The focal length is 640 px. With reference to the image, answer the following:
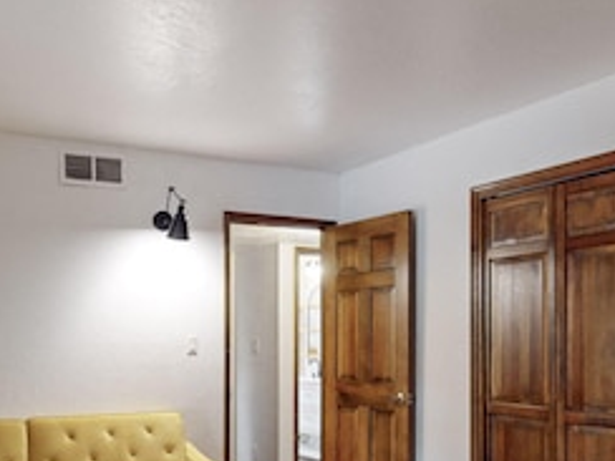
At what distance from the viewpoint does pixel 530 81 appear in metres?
3.59

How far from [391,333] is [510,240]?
34.9 inches

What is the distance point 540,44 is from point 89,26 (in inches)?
72.3

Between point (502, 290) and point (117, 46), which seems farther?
point (502, 290)

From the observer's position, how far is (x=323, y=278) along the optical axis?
480 centimetres

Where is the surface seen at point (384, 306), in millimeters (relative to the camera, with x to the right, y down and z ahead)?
(435, 503, 4364)

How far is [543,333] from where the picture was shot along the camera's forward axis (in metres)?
3.60

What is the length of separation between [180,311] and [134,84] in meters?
1.53

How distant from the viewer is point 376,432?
428 cm

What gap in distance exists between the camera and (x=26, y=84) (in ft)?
9.41

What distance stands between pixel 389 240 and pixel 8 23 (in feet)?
8.92

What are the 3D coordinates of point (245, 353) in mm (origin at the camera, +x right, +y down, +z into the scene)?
(-573, 1125, 5864)

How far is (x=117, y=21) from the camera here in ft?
8.06

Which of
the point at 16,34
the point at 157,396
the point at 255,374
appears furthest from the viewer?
the point at 255,374

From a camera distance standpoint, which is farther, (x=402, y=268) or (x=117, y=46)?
(x=402, y=268)

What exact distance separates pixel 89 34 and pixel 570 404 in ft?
9.05

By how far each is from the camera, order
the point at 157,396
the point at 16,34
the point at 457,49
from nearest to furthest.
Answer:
the point at 16,34 → the point at 457,49 → the point at 157,396

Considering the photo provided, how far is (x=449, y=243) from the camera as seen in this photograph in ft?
13.7

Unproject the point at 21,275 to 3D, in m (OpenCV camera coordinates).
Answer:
(-1.60, 0.23, 3.38)

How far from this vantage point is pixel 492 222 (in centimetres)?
393

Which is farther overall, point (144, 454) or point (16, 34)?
point (144, 454)

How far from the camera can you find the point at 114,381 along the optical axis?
3.64 m

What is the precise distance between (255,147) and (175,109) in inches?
34.2
